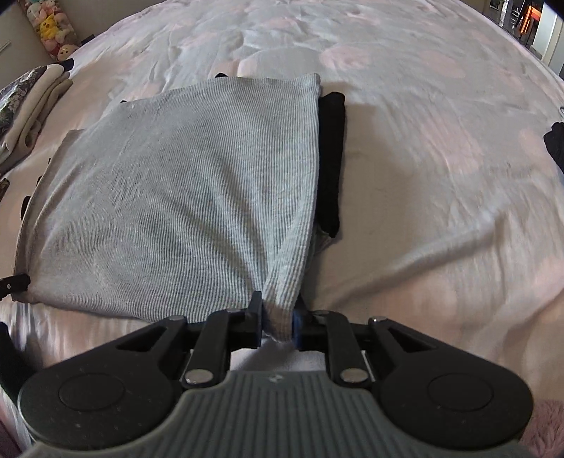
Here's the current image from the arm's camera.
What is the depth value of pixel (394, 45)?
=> 11.4 in.
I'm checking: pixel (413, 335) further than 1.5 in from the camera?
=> Yes.
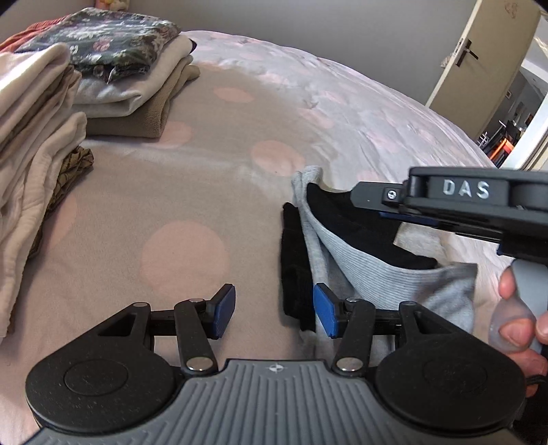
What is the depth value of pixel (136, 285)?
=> 6.8 in.
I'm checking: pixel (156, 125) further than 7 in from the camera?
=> Yes.
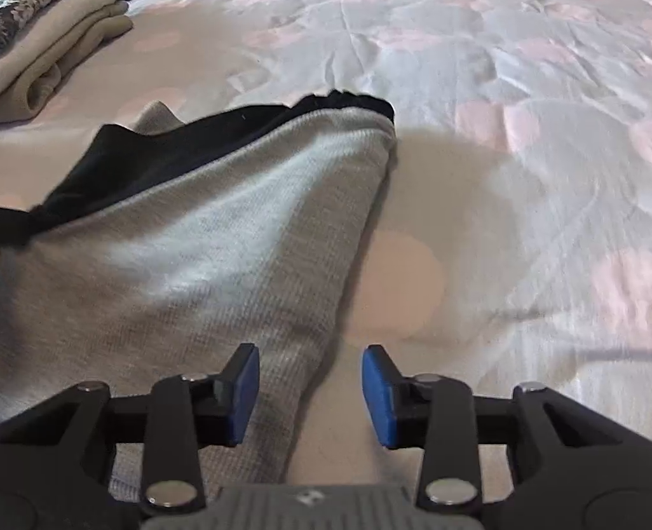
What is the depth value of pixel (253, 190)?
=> 9.0 in.
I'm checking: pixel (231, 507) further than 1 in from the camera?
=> Yes.
